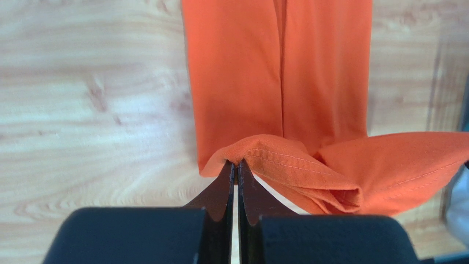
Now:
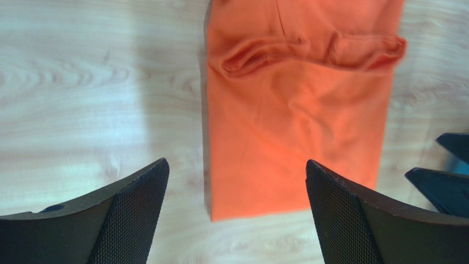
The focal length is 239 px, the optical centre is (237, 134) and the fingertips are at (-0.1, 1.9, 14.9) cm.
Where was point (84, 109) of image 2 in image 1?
[69, 29]
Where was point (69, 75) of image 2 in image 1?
out of view
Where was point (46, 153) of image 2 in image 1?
[37, 71]
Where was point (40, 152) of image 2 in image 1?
[32, 69]
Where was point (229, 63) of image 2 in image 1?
out of view
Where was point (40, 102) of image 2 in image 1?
[31, 21]
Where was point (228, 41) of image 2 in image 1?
out of view
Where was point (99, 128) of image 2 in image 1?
[82, 48]
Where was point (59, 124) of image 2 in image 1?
[46, 44]
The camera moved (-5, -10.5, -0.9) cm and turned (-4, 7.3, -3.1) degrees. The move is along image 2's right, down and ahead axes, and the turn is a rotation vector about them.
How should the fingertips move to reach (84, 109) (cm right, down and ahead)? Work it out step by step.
In image 1: (69, 29)
Lens distortion: small
Without the rotation = (69, 29) rotated by (4, -7.3, 3.1) degrees = (18, -16)
Disparity in y = -16 - 109 = -125 px
Pixels from centre = -16 - 134 = -150 px
Depth = (focal length · move down - pixels from centre · move ahead) / disparity = (239 · (-10.5) - (-150) · (-0.9)) / (-125) = (-2509.5 - 135) / (-125) = -2644.5 / (-125) = 21.2 cm
Right of the camera ≈ -13.8 cm
Down from the camera ≈ -2.2 cm
Offset = (right, down, depth) - fingertips = (-13.8, -2.2, 21.2) - (-0.1, 1.9, 14.9) = (-13.7, -4.1, 6.3) cm
Between the fingers? no
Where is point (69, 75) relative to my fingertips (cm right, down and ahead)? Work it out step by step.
In image 1: out of view, so can't triangulate
Depth by eye ≈ 19.5 cm
Right of the camera ≈ -14.0 cm
Down from the camera ≈ -4.9 cm
Offset = (right, down, depth) - fingertips = (-14.0, -4.9, 19.5) - (-0.1, 1.9, 14.9) = (-13.9, -6.8, 4.6) cm
Between the fingers? no
